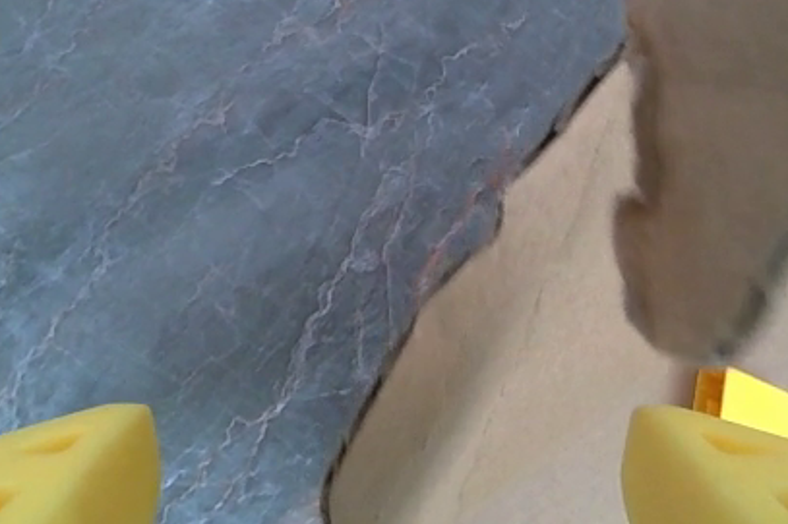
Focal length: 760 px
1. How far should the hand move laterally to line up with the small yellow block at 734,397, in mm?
right: 125
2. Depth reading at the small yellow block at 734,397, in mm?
275
